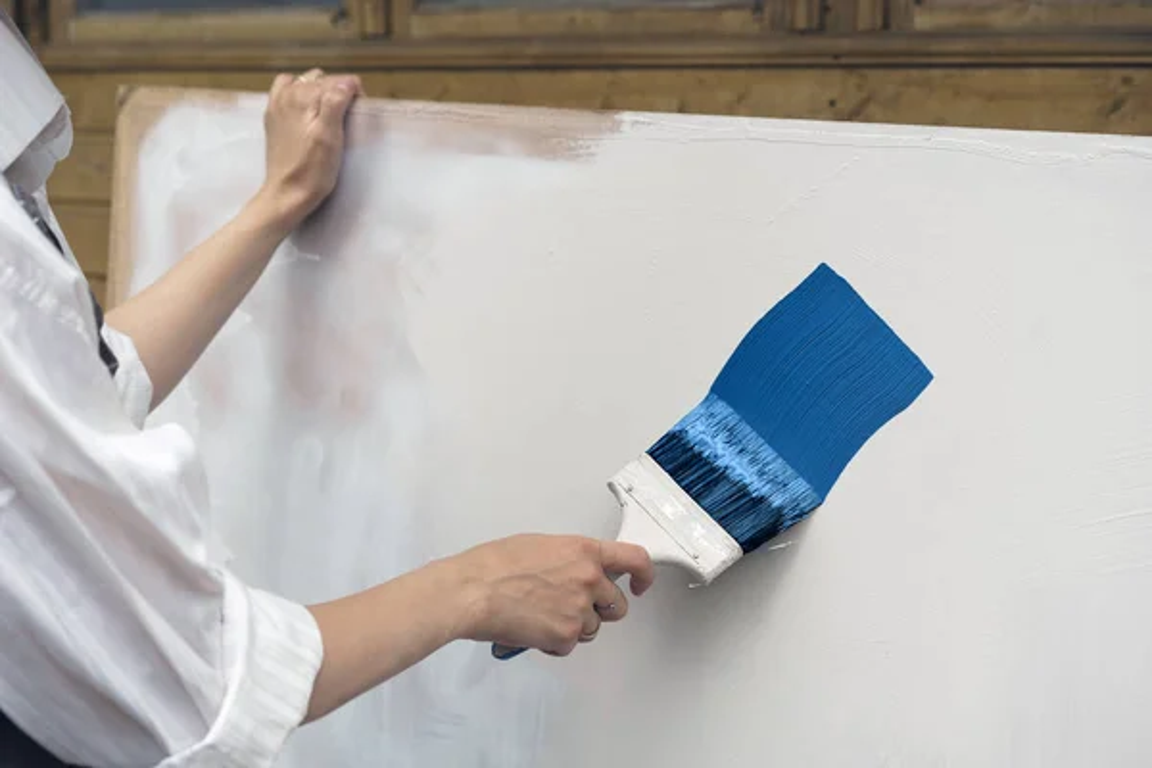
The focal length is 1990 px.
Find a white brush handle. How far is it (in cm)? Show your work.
Pixel: (663, 528)
Opposite edges: (492, 646), (703, 511)
Size in the image = sqrt((703 - 492)^2 + (646 - 511)^2) = 250 px
Real size ≈ 16.0 cm
Distance = focal length * real size / size in the image = 1990 * 16.0 / 250 = 127.4 cm
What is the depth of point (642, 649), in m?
1.337
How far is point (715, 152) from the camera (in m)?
1.315
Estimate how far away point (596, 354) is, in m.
1.363
